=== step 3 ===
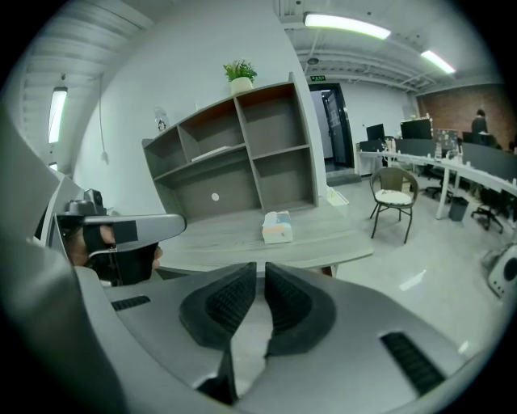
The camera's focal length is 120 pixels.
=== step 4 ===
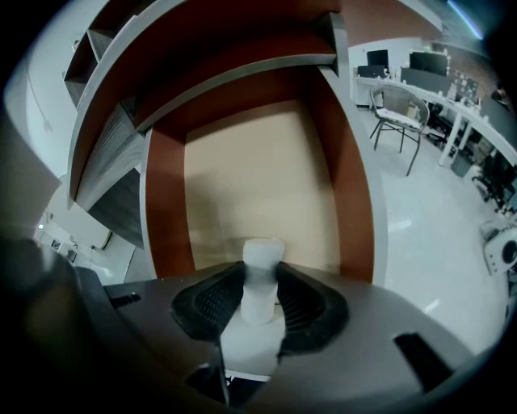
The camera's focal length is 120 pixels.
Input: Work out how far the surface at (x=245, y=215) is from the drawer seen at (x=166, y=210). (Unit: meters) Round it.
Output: Roughly 0.09m.
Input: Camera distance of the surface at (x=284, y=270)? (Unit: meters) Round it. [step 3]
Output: Roughly 0.09m.
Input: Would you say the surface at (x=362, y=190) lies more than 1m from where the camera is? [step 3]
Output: Yes.
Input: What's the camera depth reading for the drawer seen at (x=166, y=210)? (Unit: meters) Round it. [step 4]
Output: Roughly 0.11m.
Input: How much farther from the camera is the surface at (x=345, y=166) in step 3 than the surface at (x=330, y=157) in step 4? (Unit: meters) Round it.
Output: 2.82m.
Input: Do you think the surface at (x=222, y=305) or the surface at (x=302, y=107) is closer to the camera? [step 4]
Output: The surface at (x=222, y=305).
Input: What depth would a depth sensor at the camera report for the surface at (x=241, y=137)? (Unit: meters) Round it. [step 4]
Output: Roughly 0.13m.
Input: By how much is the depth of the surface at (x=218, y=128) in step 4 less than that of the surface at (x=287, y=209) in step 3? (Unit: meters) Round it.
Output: 0.45m.
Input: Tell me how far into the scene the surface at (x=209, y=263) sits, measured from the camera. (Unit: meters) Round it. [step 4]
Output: Roughly 0.13m.
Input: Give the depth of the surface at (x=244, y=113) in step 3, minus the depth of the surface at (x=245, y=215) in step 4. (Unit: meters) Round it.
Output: 0.39m.
